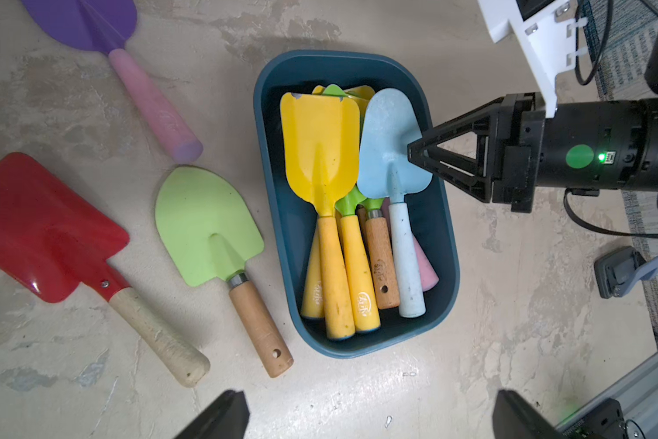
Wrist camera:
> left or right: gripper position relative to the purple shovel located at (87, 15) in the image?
right
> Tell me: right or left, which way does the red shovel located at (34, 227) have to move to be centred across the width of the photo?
right
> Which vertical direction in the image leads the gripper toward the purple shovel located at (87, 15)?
up
